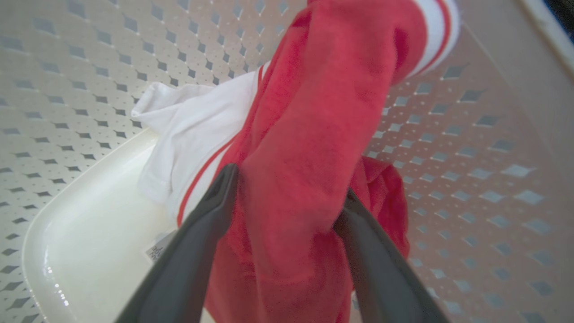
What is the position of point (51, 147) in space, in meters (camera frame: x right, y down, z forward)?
(-0.141, -0.004, 0.123)

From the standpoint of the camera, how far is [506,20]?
6.6cm

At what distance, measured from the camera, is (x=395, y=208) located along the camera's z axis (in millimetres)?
145

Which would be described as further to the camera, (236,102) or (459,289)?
(236,102)

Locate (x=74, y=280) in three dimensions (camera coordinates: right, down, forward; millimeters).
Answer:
(-163, 96, 156)

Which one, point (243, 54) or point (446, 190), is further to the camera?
point (243, 54)

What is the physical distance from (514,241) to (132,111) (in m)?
0.222

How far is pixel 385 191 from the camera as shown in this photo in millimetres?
144

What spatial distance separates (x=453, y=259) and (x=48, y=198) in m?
0.263

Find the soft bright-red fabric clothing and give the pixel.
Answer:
(305,135)

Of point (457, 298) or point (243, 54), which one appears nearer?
point (457, 298)

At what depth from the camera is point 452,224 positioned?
12.1cm

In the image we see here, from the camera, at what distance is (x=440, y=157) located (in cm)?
11.6

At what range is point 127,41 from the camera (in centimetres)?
10.2

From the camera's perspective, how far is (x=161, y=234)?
17.0 cm

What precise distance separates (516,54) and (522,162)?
4.2 cm

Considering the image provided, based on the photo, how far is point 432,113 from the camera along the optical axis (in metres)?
0.108
